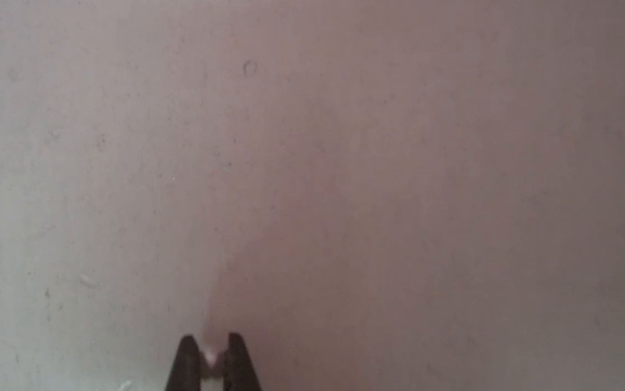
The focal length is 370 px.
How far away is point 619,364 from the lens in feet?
0.370

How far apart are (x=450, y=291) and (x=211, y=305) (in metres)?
0.062

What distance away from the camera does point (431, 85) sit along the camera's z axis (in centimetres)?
10.6

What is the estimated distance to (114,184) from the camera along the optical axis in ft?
0.332

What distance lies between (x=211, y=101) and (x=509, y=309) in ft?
0.292

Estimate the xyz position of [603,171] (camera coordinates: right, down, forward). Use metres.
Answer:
(0.065, -0.007, 0.110)

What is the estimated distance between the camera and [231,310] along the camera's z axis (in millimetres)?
107

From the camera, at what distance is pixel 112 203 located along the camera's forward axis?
101 mm

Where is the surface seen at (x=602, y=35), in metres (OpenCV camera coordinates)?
(0.067, -0.037, 0.109)

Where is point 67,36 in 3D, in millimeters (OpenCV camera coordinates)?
(-75, -46, 97)

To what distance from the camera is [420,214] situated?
0.355ft

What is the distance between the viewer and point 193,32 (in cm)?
10.0

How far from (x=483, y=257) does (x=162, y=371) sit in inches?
3.55

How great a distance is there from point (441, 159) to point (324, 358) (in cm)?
5.7

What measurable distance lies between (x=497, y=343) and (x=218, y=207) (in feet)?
0.247

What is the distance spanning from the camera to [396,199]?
0.353 ft

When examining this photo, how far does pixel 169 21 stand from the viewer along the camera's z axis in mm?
100
